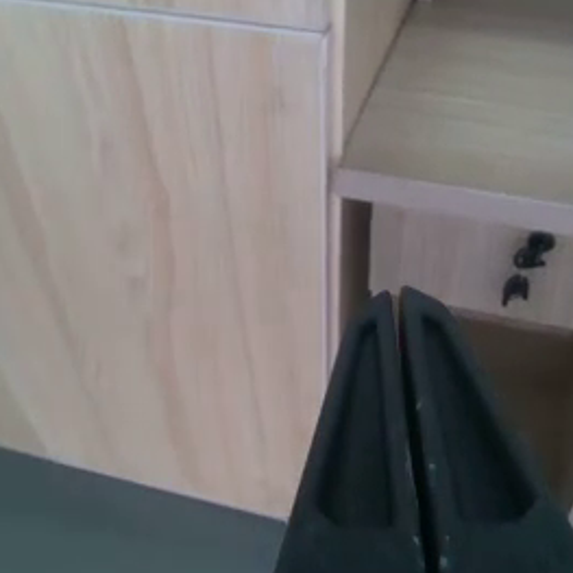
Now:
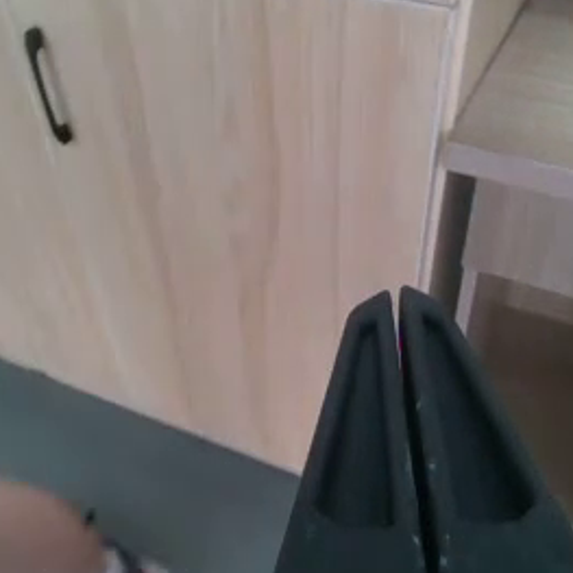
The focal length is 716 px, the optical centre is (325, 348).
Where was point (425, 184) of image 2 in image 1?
[320, 212]
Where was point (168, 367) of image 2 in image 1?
[82, 416]
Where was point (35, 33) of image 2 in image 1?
out of view
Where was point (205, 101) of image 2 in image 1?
[79, 145]
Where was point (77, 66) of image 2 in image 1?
out of view
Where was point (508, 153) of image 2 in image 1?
[401, 176]
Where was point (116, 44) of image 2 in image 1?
out of view
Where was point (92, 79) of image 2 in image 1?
out of view
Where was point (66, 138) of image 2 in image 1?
out of view
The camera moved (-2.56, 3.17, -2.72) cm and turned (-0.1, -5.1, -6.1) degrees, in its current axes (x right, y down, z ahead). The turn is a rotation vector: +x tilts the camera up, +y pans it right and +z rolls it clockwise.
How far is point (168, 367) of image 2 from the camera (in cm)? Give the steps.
Match in image 1: (82, 416)
Lens distortion: small
Corrected for the turn = (82, 416) rotated by (0.1, 5.1, 6.1) degrees = (146, 391)
Disparity in y = 391 - 367 = 24 px
Pixels from centre = 391 - 348 = 43 px
Depth = (focal length * move down - pixels from centre * move ahead) / disparity = (716 * 3.17 - 43 * (-2.72)) / 24 = (2269.72 - (-116.96)) / 24 = 2386.68 / 24 = 99.4 cm
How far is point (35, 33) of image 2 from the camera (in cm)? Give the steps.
Match in image 1: out of view, so can't triangulate
Estimated depth: about 63.8 cm
